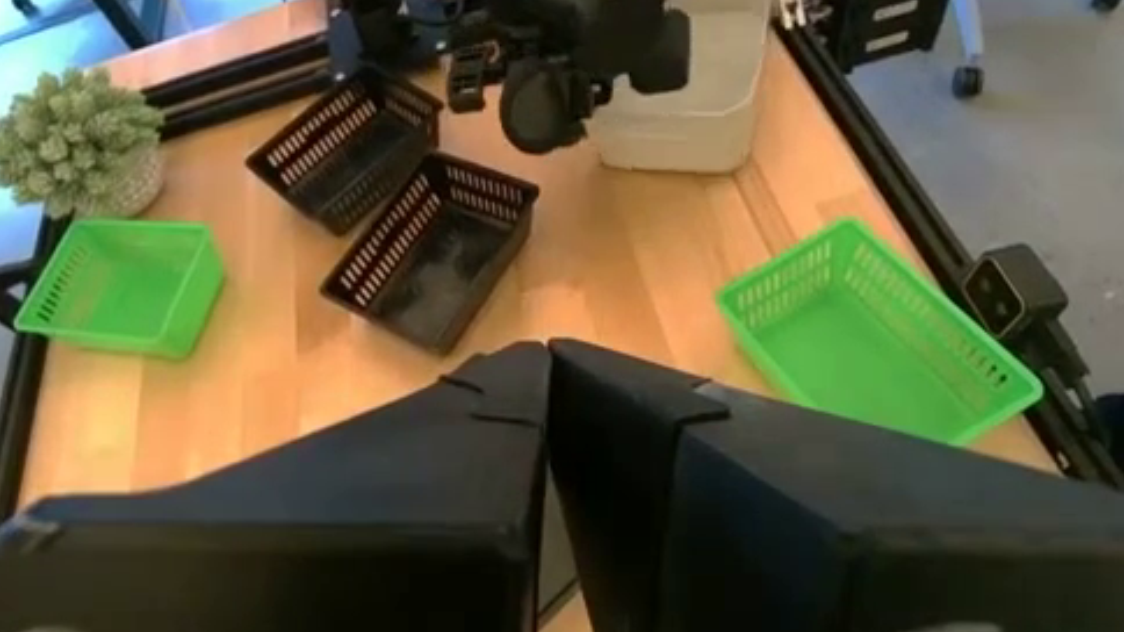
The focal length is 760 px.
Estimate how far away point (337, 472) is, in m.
0.050
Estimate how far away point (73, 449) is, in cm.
62.2
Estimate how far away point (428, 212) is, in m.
0.666
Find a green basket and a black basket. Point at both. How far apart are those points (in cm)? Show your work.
Green basket: at (126, 286), depth: about 70.8 cm
Black basket: at (421, 270), depth: about 64.5 cm
Offset across the image: about 28.4 cm
Depth offset = 70.8 - 64.5 = 6.3 cm
Distance = sqrt(offset across the image^2 + depth offset^2) = sqrt(28.4^2 + 6.3^2) = 29.1 cm
